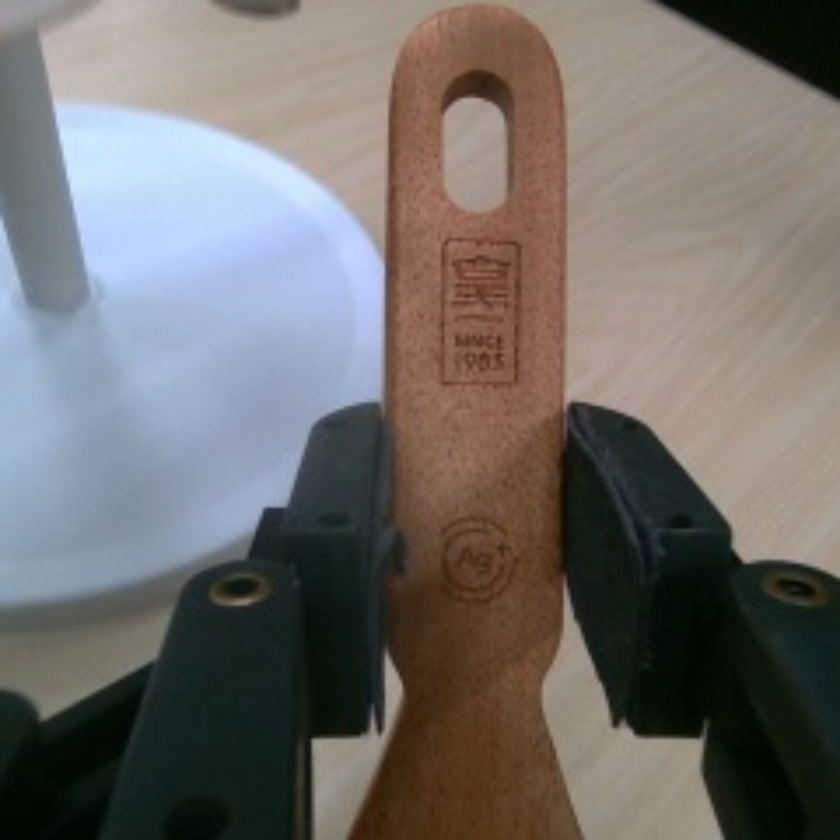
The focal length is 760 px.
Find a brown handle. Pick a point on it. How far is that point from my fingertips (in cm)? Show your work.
Where the fingertips would meet: at (473, 464), depth ≈ 11.2 cm
Brown handle: at (467, 782), depth ≈ 8.6 cm
Ahead = object depth − fingertip depth = 8.6 − 11.2 = -2.6 cm
Right of the fingertips ≈ -0.3 cm
Down from the fingertips ≈ 3.5 cm
Total distance = √(ahead² + right² + down²) = √((-2.6)² + (-0.3)² + 3.5²) = 4.4 cm
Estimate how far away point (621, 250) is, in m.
0.309
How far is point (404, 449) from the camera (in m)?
0.092
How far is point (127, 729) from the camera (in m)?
0.067
